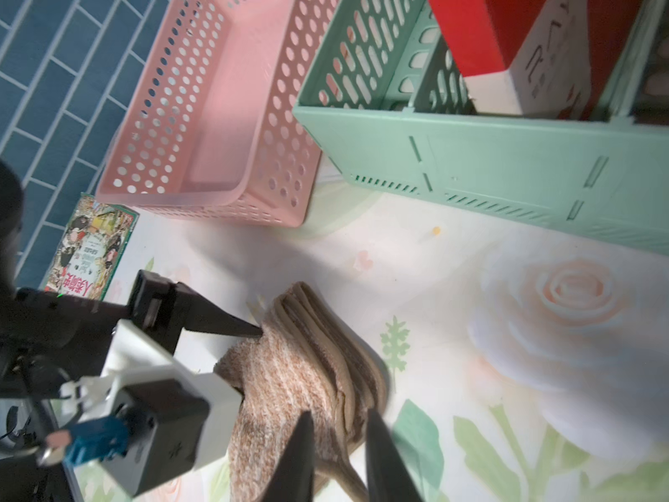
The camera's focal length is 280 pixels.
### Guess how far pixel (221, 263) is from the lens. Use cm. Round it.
32 centimetres.

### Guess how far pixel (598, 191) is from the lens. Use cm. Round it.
13 centimetres.

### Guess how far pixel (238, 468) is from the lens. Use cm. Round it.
20 centimetres.

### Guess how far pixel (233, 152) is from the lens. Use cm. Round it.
37 centimetres.

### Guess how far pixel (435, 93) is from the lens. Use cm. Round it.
16 centimetres.

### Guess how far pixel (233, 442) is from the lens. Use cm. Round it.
21 centimetres.

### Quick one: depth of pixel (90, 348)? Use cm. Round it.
15 centimetres.

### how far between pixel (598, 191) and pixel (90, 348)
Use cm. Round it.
26 centimetres.

